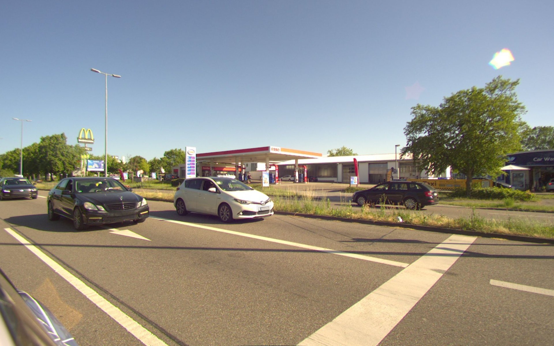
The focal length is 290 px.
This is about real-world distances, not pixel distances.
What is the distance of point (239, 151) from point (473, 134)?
36.0 metres

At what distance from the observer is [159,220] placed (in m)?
9.87

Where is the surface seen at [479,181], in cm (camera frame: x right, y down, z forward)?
(1830, 79, 2550)

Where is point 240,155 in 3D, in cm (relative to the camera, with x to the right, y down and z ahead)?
(-571, -286, 5039)

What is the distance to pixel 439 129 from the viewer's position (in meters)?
25.1

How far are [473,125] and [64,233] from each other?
88.4ft

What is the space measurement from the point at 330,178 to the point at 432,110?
4075 cm

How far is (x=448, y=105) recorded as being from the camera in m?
21.0

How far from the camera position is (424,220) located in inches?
326

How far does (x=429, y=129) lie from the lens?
22.2 m

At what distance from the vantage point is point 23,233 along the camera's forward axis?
7788 millimetres

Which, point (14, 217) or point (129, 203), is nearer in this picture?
point (129, 203)

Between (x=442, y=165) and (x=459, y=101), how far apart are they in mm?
4980

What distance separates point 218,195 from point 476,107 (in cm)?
2068

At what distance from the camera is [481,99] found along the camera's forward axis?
2005cm

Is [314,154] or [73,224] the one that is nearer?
[73,224]

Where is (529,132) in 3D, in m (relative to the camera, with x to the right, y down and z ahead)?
(19.01, -2.82, 21.28)

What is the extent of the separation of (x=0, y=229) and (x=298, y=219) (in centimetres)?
882

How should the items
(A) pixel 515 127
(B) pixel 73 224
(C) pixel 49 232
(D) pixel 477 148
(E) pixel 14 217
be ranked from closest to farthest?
1. (C) pixel 49 232
2. (B) pixel 73 224
3. (E) pixel 14 217
4. (A) pixel 515 127
5. (D) pixel 477 148

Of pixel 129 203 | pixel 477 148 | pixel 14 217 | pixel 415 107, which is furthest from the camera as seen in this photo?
pixel 415 107

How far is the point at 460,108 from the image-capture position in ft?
73.4

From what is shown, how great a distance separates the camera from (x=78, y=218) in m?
8.22

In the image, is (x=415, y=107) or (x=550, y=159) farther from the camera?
(x=550, y=159)
